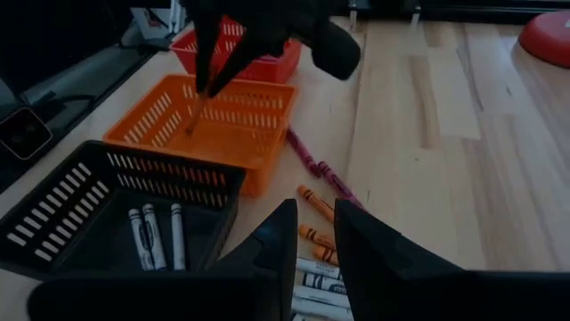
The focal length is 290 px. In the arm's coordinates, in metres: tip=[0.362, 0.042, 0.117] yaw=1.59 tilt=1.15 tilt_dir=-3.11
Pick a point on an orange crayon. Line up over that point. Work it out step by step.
Orange crayon: pixel (323, 253)
Going straight down, the gripper lands at: (308, 318)
Offset right in the image ≈ 0.014 m
Offset up in the image ≈ 0.045 m
Image right, in the arm's axes = (cos(yaw), sin(yaw)) = (cos(1.59), sin(1.59)) = (-0.019, 1.000)
Image up, in the arm's axes = (-sin(yaw), cos(yaw)) = (-1.000, -0.019)
Move = offset right × image right + offset up × image up = 0.014 × (-0.019, 1.000) + 0.045 × (-1.000, -0.019) = (-0.045, 0.013) m
Target = tip + move = (0.362, 0.042) + (-0.045, 0.013) = (0.317, 0.055) m
Distance to move = √((-0.045)² + 0.013²) = 0.047 m
Lined up to begin with (within 0.02 m)? 0.047 ≥ 0.02, so no
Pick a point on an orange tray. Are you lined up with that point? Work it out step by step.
Orange tray: pixel (236, 138)
Going straight down, the gripper lands at: (308, 318)
Offset right in the image ≈ -0.071 m
Offset up in the image ≈ 0.183 m
Image right, in the arm's axes = (cos(yaw), sin(yaw)) = (cos(1.59), sin(1.59)) = (-0.019, 1.000)
Image up, in the arm's axes = (-sin(yaw), cos(yaw)) = (-1.000, -0.019)
Move = offset right × image right + offset up × image up = -0.071 × (-0.019, 1.000) + 0.183 × (-1.000, -0.019) = (-0.182, -0.074) m
Target = tip + move = (0.362, 0.042) + (-0.182, -0.074) = (0.180, -0.032) m
Distance to move = √((-0.182)² + (-0.074)²) = 0.196 m
Lined up (within 0.02 m)? 0.196 ≥ 0.02, so no
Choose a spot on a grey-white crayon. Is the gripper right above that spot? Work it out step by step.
Grey-white crayon: pixel (153, 232)
Going straight down, the gripper lands at: (308, 318)
Offset right in the image ≈ -0.125 m
Offset up in the image ≈ 0.064 m
Image right, in the arm's axes = (cos(yaw), sin(yaw)) = (cos(1.59), sin(1.59)) = (-0.019, 1.000)
Image up, in the arm's axes = (-sin(yaw), cos(yaw)) = (-1.000, -0.019)
Move = offset right × image right + offset up × image up = -0.125 × (-0.019, 1.000) + 0.064 × (-1.000, -0.019) = (-0.062, -0.126) m
Target = tip + move = (0.362, 0.042) + (-0.062, -0.126) = (0.300, -0.084) m
Distance to move = √((-0.062)² + (-0.126)²) = 0.140 m
Lined up (within 0.02 m)? 0.140 ≥ 0.02, so no
